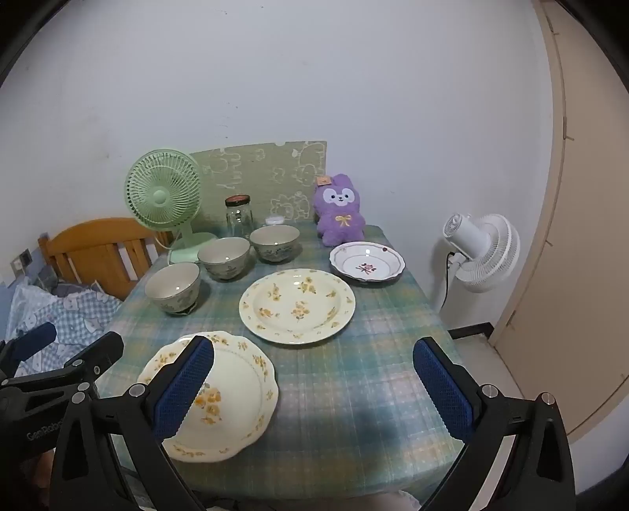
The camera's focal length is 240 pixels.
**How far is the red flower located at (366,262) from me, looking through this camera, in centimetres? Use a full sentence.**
The distance from the camera to the red flower located at (366,262) is 58.7 cm.

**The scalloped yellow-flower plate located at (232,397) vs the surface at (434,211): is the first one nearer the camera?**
Yes

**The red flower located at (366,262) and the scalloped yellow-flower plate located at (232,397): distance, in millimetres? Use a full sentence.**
Going straight from the red flower located at (366,262) to the scalloped yellow-flower plate located at (232,397) covers 432 mm.

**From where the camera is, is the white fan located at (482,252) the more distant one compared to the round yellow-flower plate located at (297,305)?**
Yes

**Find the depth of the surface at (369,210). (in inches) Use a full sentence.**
In this image, the depth of the surface at (369,210) is roughly 31.1 in.

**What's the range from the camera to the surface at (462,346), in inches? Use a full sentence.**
From the viewpoint of this photo, the surface at (462,346) is 46.5 in away.

